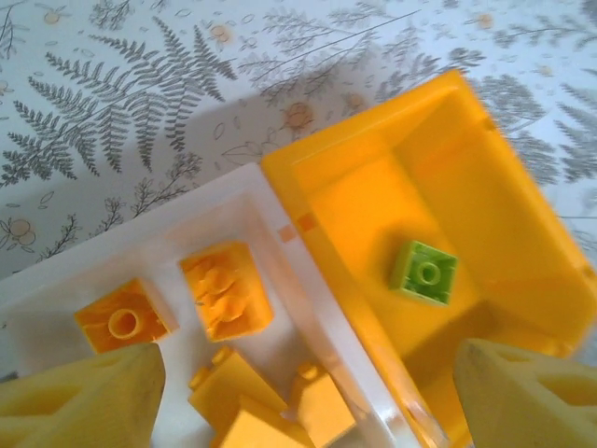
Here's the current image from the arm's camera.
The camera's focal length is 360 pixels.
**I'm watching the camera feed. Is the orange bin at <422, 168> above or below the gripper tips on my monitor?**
Above

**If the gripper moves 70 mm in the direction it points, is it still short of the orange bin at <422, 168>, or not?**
Yes

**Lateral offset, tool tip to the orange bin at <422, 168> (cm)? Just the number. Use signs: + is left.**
-7.7

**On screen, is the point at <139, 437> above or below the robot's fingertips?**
Below

